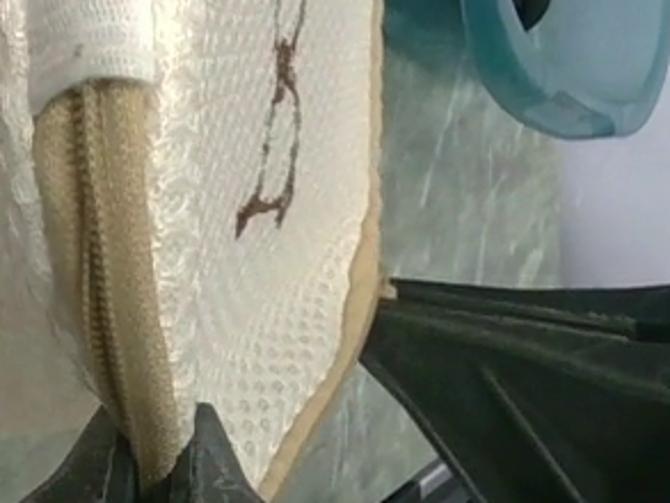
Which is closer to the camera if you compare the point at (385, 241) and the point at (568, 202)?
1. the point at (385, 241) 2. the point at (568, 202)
1
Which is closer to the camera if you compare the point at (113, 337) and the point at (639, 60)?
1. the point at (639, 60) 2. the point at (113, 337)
2
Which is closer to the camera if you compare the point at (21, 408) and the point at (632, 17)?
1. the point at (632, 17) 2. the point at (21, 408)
2
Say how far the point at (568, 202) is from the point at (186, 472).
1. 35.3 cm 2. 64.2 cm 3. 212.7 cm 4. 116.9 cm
2
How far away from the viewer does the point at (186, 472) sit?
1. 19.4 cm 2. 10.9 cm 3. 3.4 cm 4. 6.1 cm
2
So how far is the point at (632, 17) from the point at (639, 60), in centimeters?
2.6 cm
